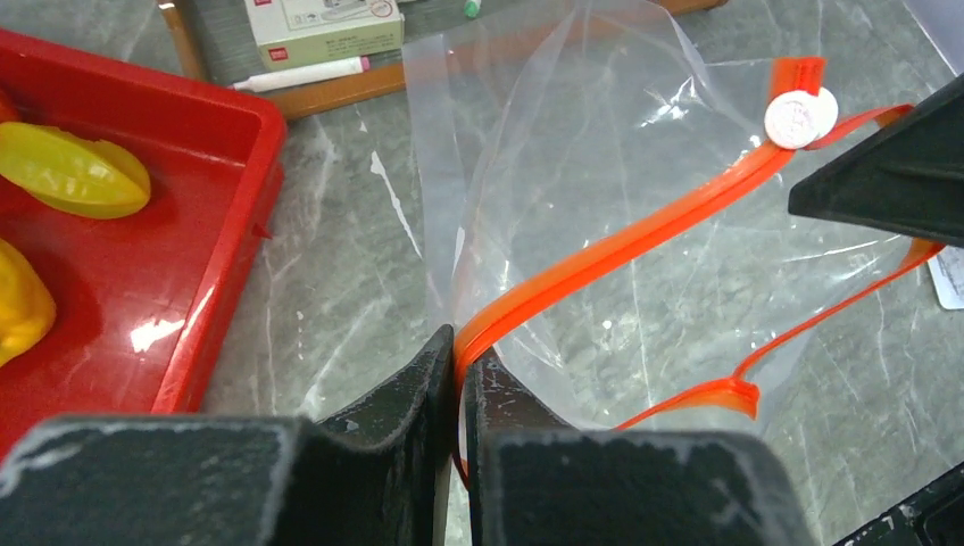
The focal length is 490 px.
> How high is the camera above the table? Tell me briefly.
The camera is at 37.6 centimeters.
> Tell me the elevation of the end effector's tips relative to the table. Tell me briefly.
I'd estimate 22.7 centimeters.
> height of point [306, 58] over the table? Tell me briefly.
Its height is 3.8 centimeters.
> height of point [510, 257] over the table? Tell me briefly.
Its height is 0.0 centimeters.
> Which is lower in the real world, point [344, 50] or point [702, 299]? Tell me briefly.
It's point [702, 299].
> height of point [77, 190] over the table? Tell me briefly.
It's 4.9 centimeters up.
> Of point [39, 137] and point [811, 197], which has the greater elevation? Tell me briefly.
Point [811, 197] is higher.
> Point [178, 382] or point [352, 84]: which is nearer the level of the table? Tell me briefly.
Point [352, 84] is lower.
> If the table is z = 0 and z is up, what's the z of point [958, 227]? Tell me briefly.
Its height is 23.7 centimeters.
